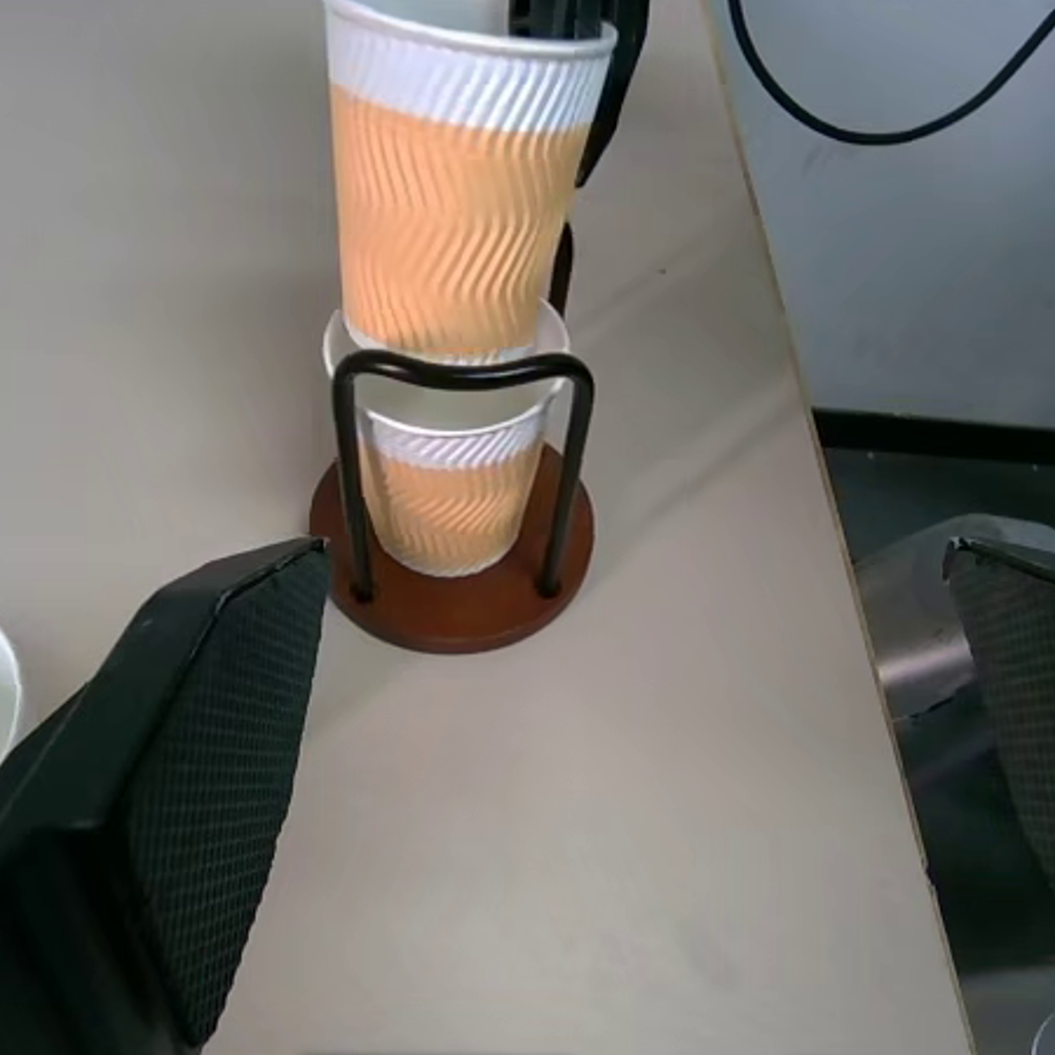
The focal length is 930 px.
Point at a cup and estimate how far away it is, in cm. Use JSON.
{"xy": [460, 120], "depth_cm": 19.5}
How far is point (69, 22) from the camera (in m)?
0.526
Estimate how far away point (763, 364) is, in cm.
40.7
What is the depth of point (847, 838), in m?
0.290
